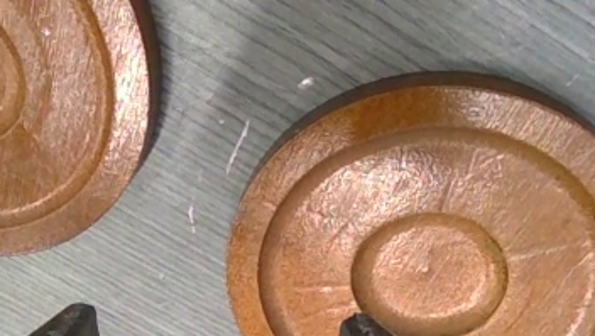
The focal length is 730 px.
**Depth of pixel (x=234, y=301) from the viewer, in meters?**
around 0.202 meters

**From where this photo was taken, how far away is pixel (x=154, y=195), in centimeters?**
around 20.3 centimeters

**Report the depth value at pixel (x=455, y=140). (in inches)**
around 7.0 inches

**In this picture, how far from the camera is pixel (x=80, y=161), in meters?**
around 0.188 meters

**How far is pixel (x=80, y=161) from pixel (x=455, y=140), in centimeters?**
around 9.5 centimeters

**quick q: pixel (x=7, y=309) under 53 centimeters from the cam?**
yes

